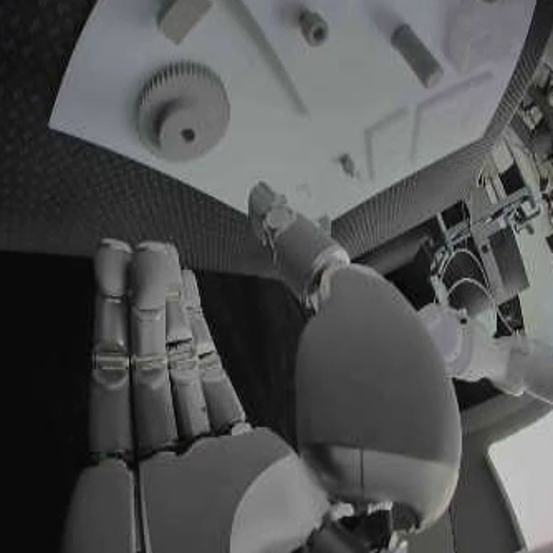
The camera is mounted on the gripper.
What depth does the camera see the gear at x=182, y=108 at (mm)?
106mm
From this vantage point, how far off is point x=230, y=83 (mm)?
124mm
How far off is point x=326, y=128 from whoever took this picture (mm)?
190mm
